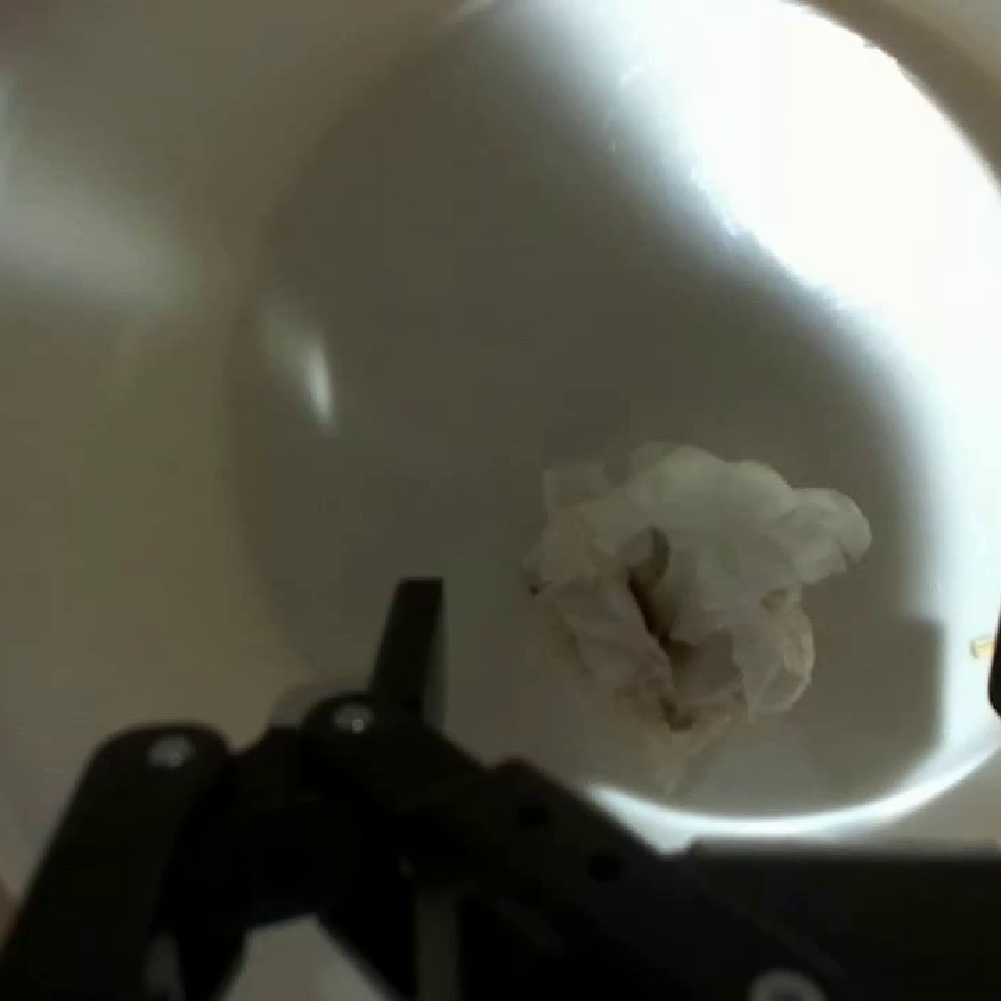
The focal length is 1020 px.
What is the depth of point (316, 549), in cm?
20.3
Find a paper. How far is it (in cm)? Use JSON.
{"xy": [693, 570], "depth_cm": 16.6}
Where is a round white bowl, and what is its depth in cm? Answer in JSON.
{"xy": [61, 419], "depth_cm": 14.3}
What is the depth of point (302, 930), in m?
0.149
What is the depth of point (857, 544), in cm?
17.3
